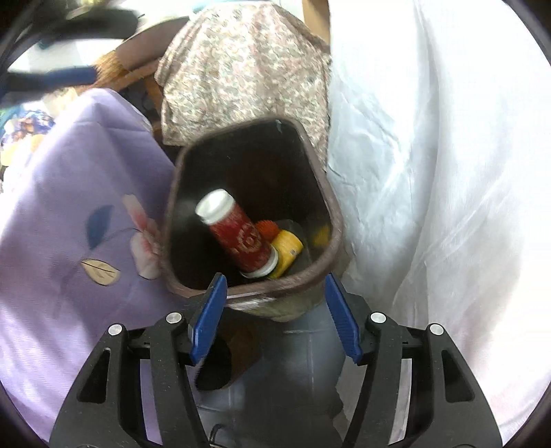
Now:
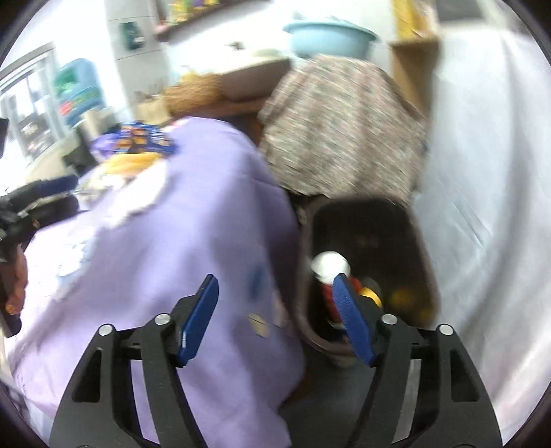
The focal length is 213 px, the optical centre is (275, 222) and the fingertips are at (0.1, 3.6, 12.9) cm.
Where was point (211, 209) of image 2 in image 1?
[43, 158]
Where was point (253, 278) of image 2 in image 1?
[95, 223]
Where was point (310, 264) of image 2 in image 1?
[194, 208]
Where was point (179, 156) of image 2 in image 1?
[51, 128]
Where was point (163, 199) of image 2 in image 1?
[26, 165]
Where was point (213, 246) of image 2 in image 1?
[38, 191]
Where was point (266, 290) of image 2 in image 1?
[114, 236]
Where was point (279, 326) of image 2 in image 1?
[147, 277]
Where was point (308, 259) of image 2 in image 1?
[188, 202]
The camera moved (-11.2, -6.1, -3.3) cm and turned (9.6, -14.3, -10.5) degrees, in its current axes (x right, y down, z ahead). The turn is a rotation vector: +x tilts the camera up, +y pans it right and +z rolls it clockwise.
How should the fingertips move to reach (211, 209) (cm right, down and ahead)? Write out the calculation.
Match in image 1: (43, 158)
Lens distortion: too large to triangulate
Depth by eye ≈ 18.8 cm
Right of the camera ≈ -5.9 cm
Down from the camera ≈ -1.2 cm
Offset = (right, down, depth) - fingertips = (-5.9, -1.2, 18.8) - (0.1, 3.6, 12.9) = (-6.0, -4.8, 5.9) cm
Between the fingers? no
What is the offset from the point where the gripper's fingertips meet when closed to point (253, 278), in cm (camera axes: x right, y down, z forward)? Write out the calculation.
Match in image 1: (95, 223)
Lens distortion: too large to triangulate
Depth by eye ≈ 23.0 cm
Right of the camera ≈ -2.4 cm
Down from the camera ≈ 6.2 cm
Offset = (right, down, depth) - fingertips = (-2.4, 6.2, 23.0) - (0.1, 3.6, 12.9) = (-2.5, 2.6, 10.1) cm
Between the fingers? no
